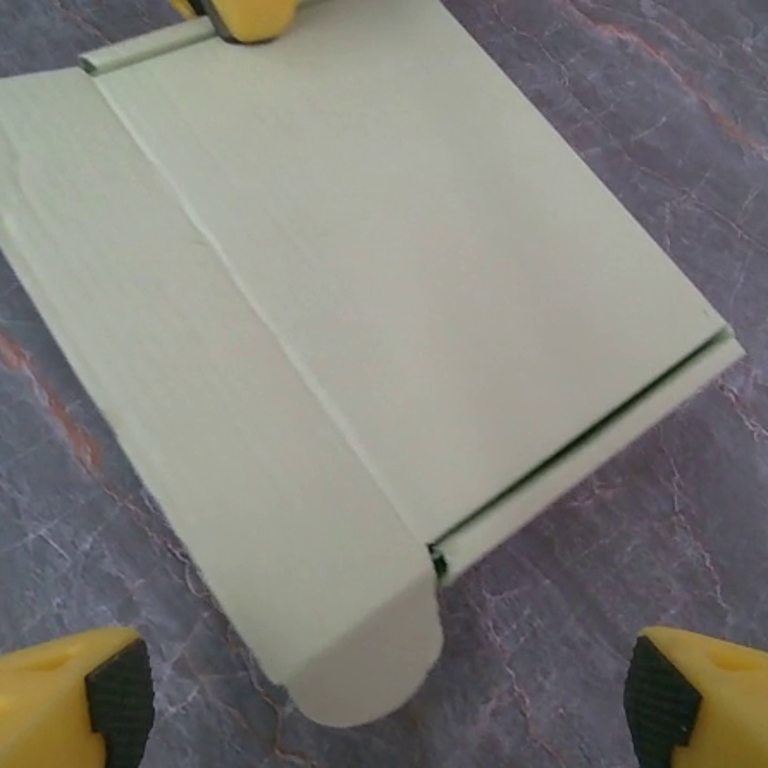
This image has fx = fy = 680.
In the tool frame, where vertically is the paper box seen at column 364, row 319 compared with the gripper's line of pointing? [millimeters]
25 mm up
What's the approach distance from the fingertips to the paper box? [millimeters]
74 mm
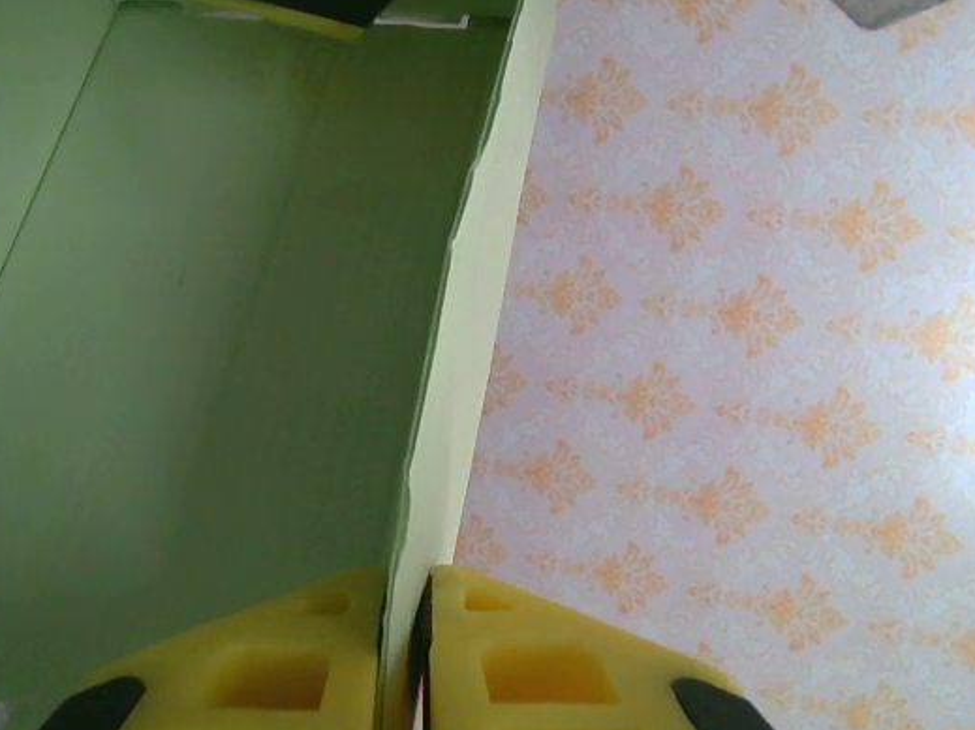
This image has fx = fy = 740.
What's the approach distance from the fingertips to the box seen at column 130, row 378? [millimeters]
84 mm
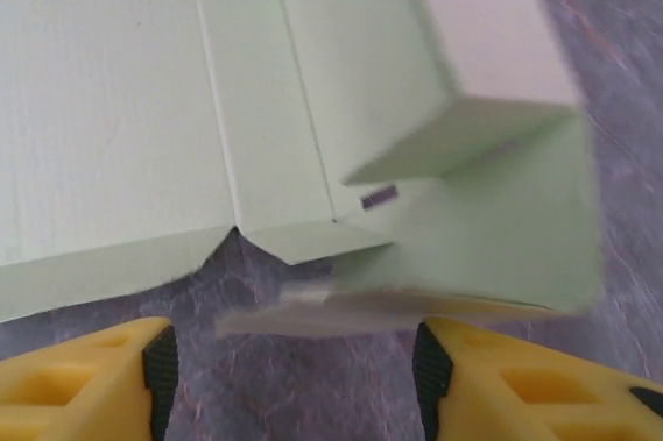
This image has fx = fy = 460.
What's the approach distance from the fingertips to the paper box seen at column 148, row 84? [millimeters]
105 mm
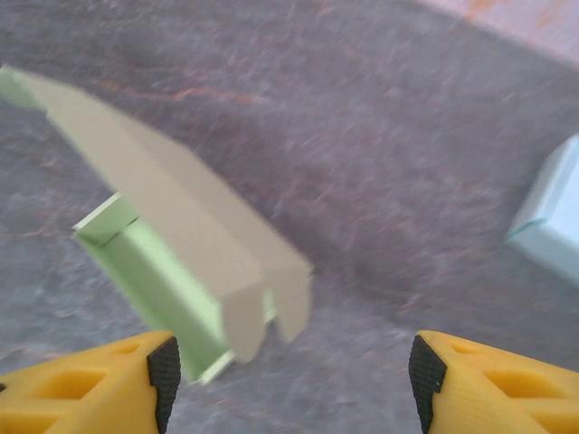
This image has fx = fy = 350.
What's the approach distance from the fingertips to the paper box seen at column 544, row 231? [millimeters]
172 mm
